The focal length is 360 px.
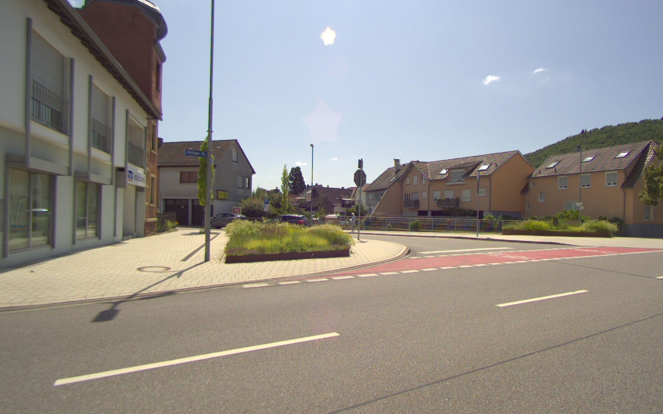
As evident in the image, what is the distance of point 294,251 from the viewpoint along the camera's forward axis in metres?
11.0

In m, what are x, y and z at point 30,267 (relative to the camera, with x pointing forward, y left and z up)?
(7.87, 6.55, -1.26)

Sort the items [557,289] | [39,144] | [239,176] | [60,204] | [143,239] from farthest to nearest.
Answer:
[239,176]
[143,239]
[60,204]
[39,144]
[557,289]

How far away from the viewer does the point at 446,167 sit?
51.5 meters

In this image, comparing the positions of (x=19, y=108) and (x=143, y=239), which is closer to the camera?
(x=19, y=108)

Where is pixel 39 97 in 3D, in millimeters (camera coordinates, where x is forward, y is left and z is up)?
(8992, 7207, 2596)

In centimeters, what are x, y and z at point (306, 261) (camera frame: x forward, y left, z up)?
(1022, 73, -151)

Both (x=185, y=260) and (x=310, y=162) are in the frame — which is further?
(x=310, y=162)

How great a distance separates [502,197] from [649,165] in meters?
16.8

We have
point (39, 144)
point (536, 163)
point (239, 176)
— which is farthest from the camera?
point (536, 163)

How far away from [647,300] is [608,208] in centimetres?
3859

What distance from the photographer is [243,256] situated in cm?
1029

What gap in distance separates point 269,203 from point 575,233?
1195 inches

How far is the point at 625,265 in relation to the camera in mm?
10589

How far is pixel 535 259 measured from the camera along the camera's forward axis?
11563 millimetres

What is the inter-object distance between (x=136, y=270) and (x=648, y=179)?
38431 mm

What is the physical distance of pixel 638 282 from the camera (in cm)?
803

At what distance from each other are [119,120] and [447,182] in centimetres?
4435

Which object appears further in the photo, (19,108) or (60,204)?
(60,204)

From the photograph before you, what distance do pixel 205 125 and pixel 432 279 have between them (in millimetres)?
7490

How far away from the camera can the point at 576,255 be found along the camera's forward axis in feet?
42.4

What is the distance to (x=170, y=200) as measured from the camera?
42.5 metres

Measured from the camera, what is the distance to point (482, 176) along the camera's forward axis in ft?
153
